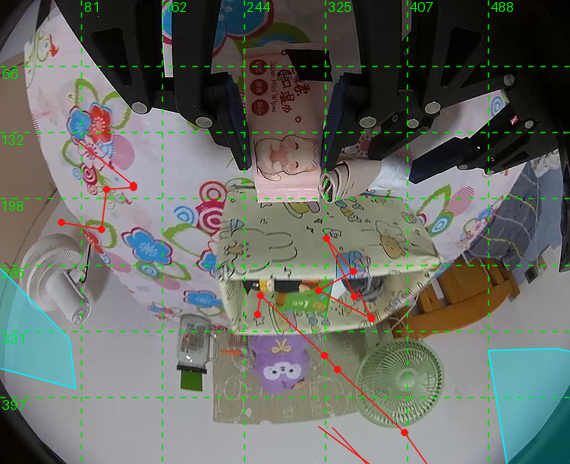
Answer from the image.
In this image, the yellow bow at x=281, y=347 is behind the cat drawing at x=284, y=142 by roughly 328 millimeters.
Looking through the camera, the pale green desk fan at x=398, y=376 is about 318 millimeters away.
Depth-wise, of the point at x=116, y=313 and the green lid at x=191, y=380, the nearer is the green lid at x=191, y=380.
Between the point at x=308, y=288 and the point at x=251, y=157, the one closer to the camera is the point at x=251, y=157.
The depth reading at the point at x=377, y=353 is 385 millimeters.
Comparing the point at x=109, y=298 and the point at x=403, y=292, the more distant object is the point at x=109, y=298.
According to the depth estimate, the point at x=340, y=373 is 508 millimeters from the camera.
